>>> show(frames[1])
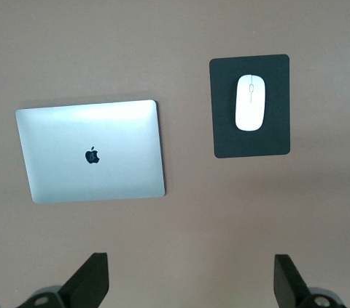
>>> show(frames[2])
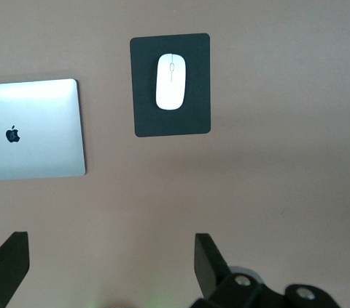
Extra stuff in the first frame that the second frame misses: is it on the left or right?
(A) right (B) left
B
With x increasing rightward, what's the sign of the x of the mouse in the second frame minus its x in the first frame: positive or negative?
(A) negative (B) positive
A
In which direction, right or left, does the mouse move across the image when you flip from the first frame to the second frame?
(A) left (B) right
A
